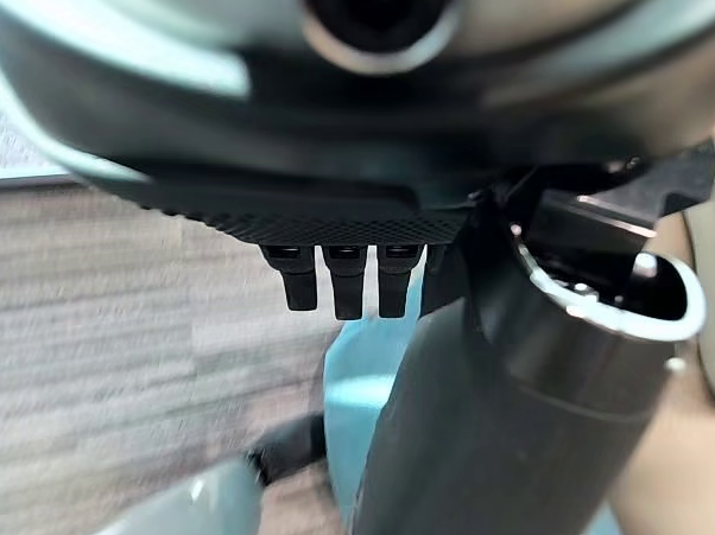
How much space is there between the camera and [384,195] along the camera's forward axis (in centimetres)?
6.1

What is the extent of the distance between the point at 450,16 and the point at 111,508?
2.339ft

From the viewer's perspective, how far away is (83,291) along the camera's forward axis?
1.885 ft

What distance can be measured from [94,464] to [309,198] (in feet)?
2.199

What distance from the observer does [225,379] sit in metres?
0.580

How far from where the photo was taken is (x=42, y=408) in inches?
21.06

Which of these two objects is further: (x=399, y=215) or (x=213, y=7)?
(x=399, y=215)

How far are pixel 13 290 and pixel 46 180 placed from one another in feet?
0.567

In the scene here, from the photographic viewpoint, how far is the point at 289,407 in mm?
586

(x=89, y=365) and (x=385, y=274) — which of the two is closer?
(x=385, y=274)

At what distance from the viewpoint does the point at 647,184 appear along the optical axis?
56mm

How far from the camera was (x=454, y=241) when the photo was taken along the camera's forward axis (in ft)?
0.241

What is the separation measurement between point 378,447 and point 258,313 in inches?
21.47

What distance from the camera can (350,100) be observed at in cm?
4.8

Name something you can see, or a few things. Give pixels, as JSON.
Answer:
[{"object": "cushion", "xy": [359, 387]}]

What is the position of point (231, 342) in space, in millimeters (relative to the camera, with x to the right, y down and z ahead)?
(-205, 122, 592)

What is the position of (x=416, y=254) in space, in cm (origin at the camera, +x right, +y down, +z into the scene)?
(2.1, -0.5, 12.6)

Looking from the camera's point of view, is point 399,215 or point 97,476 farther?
point 97,476
